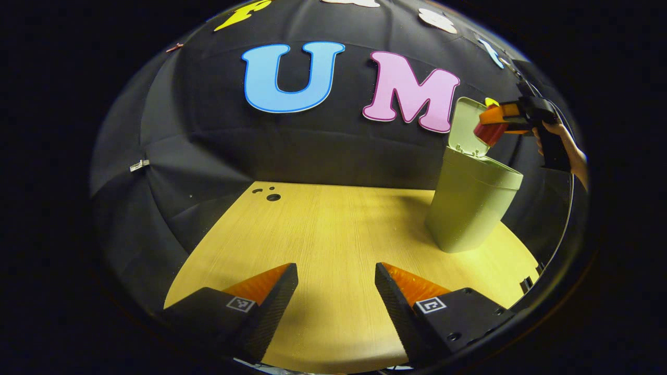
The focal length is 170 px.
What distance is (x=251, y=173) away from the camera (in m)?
0.632

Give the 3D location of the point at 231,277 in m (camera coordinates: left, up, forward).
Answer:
(0.224, -0.206, 0.270)

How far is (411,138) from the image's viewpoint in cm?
54.2

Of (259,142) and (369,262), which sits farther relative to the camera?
(259,142)

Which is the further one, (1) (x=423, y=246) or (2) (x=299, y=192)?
(2) (x=299, y=192)

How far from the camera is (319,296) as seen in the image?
0.879 ft

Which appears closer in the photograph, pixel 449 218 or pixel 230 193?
pixel 449 218

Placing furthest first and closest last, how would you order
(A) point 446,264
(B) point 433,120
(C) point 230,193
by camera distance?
(C) point 230,193, (B) point 433,120, (A) point 446,264

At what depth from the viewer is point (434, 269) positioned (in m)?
0.330

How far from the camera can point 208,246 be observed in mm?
337

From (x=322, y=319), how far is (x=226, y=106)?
0.730 m

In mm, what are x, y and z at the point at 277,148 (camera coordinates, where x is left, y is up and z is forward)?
(206, 188, 566)

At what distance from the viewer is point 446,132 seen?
0.502 metres

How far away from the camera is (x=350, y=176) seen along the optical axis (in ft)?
2.168

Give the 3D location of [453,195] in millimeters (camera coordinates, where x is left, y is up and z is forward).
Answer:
(-315, -5, 359)

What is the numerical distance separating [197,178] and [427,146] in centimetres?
95.1

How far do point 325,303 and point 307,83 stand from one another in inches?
25.58

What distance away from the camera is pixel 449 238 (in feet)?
1.187

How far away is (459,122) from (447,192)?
0.800 feet

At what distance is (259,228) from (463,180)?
0.561m

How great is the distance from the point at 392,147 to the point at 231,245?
63.2 cm

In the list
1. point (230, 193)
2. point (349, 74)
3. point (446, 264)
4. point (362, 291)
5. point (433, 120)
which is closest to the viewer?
point (362, 291)

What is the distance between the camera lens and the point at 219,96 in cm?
38.9
